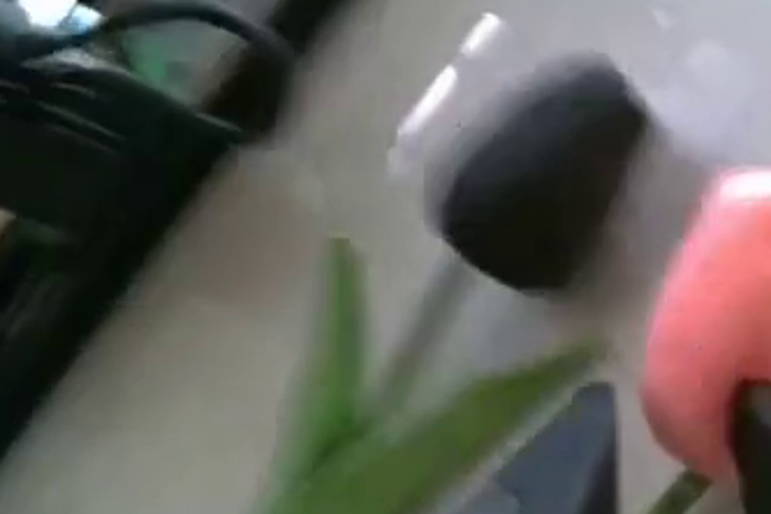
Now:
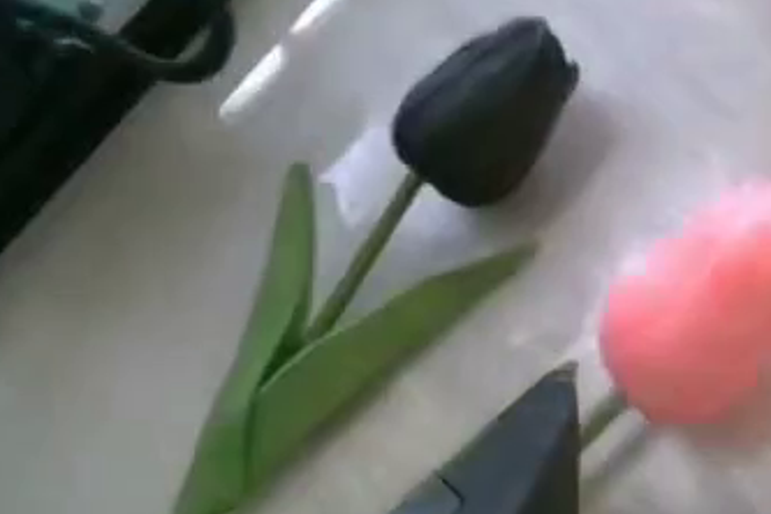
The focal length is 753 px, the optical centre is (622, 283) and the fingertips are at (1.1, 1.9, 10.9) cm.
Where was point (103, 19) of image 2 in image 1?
[186, 82]
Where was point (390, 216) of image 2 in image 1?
[438, 306]
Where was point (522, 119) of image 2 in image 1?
[580, 188]
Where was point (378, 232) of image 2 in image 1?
[425, 325]
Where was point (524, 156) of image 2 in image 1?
[588, 227]
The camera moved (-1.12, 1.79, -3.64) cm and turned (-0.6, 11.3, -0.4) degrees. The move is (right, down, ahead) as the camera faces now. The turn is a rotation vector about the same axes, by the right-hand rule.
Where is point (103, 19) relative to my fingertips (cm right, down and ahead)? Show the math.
Match in image 1: (186, 82)
Lens distortion: small
Corrected for the turn = (186, 82) rotated by (0.6, -11.3, 0.4) degrees = (-41, 38)
Shift in x = -41 - 103 = -144 px
Pixels from centre = -41 - 622 = -663 px
Depth = (focal length * move right - pixels from centre * move ahead) / shift = (753 * (-1.12) - (-663) * (-3.64)) / (-144) = (-843.36 - 2413.32) / (-144) = -3256.68 / (-144) = 22.6 cm
Right of the camera: about -15.9 cm
Down from the camera: about -8.0 cm
From the fingertips = (right, down, depth) - fingertips = (-15.9, -8.0, 22.6) - (1.1, 1.9, 10.9) = (-17.0, -9.9, 11.7) cm
Would the fingertips close on that exact spot? no
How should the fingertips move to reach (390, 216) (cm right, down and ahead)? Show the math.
Match in image 1: (438, 306)
Lens distortion: small
Corrected for the turn = (438, 306) rotated by (0.6, -11.3, 0.4) degrees = (270, 298)
Shift in x = 270 - 390 = -120 px
Pixels from centre = 270 - 622 = -352 px
Depth = (focal length * move right - pixels from centre * move ahead) / shift = (753 * (-1.12) - (-352) * (-3.64)) / (-120) = (-843.36 - 1281.28) / (-120) = -2124.64 / (-120) = 17.7 cm
Right of the camera = (x - centre x) * depth / focal length = (390 - 622) * 17.7 / 753 = -5.5 cm
Down from the camera = (y - centre y) * depth / focal length = (216 - 283) * 17.7 / 753 = -1.6 cm
From the fingertips = (right, down, depth) - fingertips = (-5.5, -1.6, 17.7) - (1.1, 1.9, 10.9) = (-6.6, -3.5, 6.8) cm
Would the fingertips close on that exact spot? no
